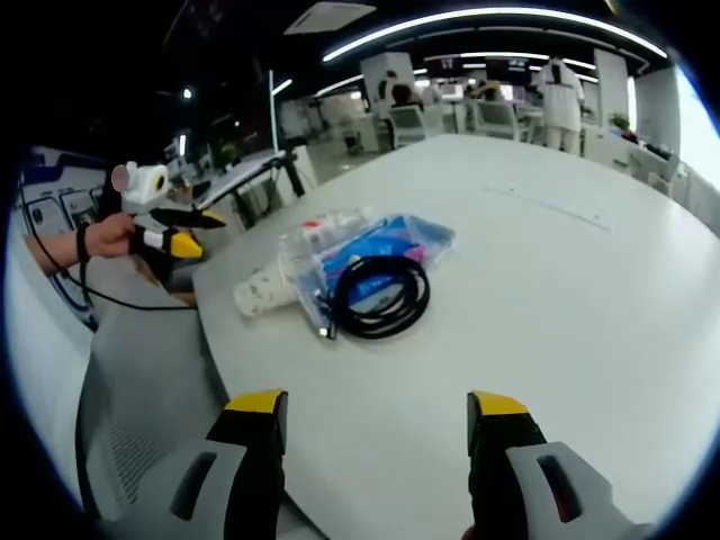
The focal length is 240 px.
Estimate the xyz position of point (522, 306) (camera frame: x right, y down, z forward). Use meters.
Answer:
(0.165, 0.029, 0.222)

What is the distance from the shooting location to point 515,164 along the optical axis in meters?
0.535

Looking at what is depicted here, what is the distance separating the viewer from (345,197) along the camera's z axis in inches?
21.54

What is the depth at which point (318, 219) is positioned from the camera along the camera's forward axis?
357mm

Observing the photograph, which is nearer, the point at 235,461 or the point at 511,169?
the point at 235,461

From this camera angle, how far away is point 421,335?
0.231 metres

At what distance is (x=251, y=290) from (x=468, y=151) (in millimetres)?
782

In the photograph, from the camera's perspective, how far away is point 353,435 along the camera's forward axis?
16.9 centimetres

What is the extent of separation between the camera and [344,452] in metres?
0.159

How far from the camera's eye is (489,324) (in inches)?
8.61

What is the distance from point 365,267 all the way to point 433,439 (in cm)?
20.4

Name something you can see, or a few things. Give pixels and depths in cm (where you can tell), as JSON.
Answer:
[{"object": "bottle", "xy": [308, 253]}, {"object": "cup", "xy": [260, 290], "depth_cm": 27.3}, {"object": "blue packet", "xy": [383, 242], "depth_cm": 30.9}, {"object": "cable", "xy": [378, 294]}]

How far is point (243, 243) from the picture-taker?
1.666 feet

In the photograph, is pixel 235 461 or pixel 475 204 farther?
pixel 475 204

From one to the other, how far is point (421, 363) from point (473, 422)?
0.125 meters

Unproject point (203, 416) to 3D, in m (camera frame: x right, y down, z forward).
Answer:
(-0.200, 0.163, 0.195)

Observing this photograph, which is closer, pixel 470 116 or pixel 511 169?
pixel 511 169

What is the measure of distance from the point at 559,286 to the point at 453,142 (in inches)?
32.41
